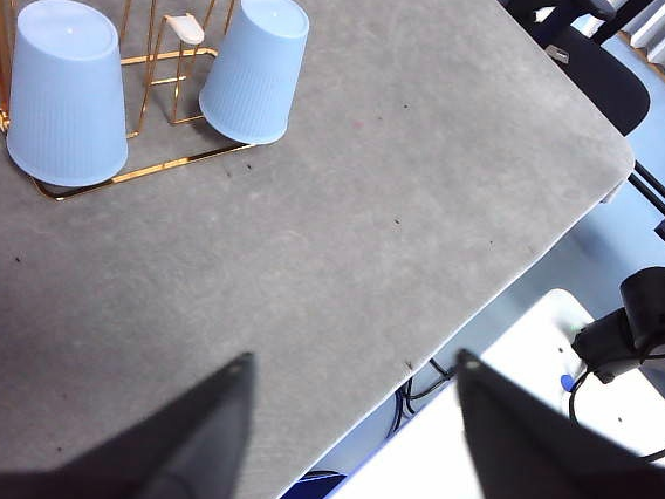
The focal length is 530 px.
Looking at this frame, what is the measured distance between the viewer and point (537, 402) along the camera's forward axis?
0.100 metres

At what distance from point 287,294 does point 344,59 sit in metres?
0.344

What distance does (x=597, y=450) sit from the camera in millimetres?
82

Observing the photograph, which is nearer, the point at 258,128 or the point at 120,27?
the point at 258,128

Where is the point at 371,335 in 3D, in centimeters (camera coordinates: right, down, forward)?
(3.6, 8.0, 48.8)

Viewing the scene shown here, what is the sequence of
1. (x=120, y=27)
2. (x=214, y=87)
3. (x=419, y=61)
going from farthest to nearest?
(x=419, y=61) → (x=120, y=27) → (x=214, y=87)

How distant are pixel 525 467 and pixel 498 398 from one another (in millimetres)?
14

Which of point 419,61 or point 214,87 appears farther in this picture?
point 419,61

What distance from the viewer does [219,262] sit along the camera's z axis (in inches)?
18.37

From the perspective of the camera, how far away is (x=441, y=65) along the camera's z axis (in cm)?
75.1

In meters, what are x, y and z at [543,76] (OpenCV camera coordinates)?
(0.339, -0.277, 0.850)

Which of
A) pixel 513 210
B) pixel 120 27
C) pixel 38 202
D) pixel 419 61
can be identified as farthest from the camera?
pixel 419 61

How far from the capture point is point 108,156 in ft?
1.337

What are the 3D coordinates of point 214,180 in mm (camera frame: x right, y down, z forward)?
(-110, -64, 506)

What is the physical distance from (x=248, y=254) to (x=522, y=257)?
0.333 metres

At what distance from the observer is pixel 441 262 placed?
1.866 feet

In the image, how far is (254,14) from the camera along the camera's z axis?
423 millimetres

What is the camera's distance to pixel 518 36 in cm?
87.7

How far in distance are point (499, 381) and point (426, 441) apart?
0.376 m

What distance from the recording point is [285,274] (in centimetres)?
48.6

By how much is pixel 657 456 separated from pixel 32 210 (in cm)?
59.6

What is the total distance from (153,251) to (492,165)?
1.449 feet
